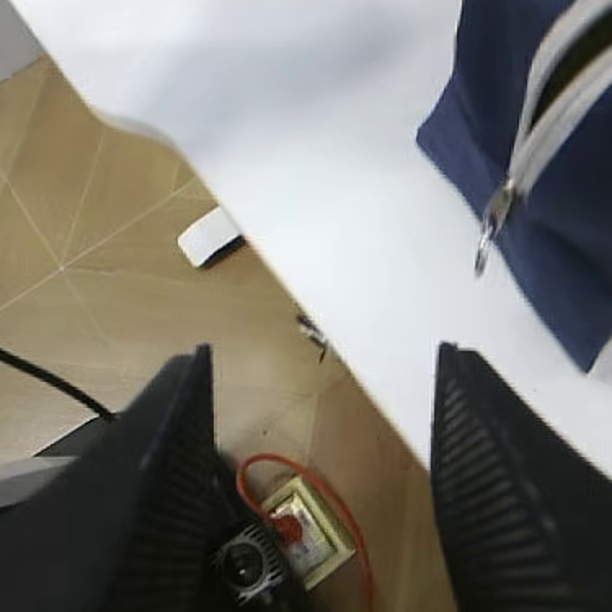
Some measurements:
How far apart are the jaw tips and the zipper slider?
7.2 inches

